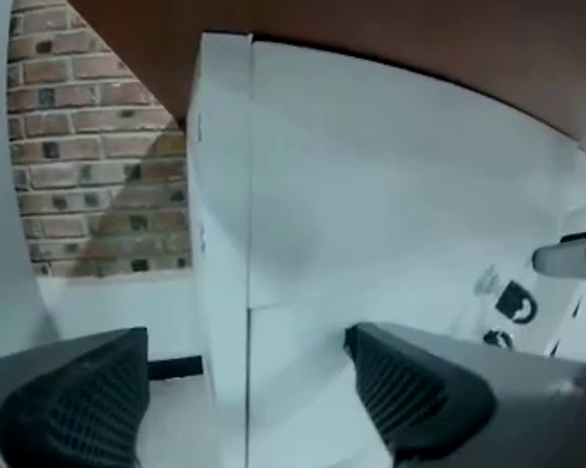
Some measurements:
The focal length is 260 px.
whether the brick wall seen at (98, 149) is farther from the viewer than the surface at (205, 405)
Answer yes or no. No
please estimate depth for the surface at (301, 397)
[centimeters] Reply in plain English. From the lens, the surface at (301, 397) is about 10.1 centimeters away.
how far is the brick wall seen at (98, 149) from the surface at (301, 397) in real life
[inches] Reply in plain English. distance from the surface at (301, 397) to the brick wall seen at (98, 149) is roughly 23.1 inches
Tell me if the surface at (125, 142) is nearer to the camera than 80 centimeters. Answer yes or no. Yes
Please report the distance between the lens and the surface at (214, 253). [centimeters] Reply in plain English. The range from the camera to the surface at (214, 253) is 7.8 centimeters.
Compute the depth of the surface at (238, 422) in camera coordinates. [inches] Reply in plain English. The z-distance from the camera to the surface at (238, 422) is 3.8 inches.
